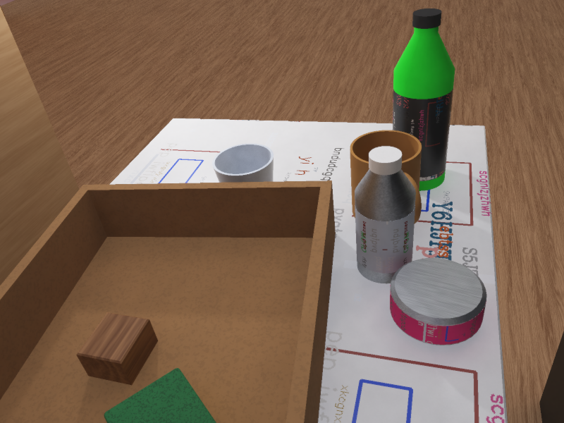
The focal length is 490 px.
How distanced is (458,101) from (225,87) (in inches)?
49.92

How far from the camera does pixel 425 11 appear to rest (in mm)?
538

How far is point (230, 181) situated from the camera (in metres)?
0.572

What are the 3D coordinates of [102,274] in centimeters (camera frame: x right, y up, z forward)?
(-20.7, -7.3, 57.0)

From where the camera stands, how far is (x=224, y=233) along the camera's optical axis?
59.5 cm

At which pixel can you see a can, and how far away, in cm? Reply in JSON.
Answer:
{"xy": [437, 301], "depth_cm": 43.9}

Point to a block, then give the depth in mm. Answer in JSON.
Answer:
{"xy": [118, 348], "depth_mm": 435}

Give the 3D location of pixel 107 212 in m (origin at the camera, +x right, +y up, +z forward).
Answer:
(-0.213, -0.001, 0.602)

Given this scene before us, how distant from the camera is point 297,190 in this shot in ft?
1.777

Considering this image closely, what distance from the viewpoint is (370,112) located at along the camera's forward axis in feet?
7.734

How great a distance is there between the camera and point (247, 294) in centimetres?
51.8

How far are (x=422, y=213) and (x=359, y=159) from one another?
0.382 feet

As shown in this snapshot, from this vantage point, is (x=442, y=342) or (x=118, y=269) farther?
(x=118, y=269)

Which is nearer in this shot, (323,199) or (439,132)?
(323,199)

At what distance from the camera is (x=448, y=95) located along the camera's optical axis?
566mm

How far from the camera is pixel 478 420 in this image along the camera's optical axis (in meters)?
0.384

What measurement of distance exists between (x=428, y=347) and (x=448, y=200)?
0.228 meters

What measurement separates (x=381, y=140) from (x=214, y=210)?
0.216 metres

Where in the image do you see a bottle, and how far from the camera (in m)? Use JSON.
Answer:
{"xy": [384, 216], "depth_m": 0.460}

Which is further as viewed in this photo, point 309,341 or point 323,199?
point 323,199
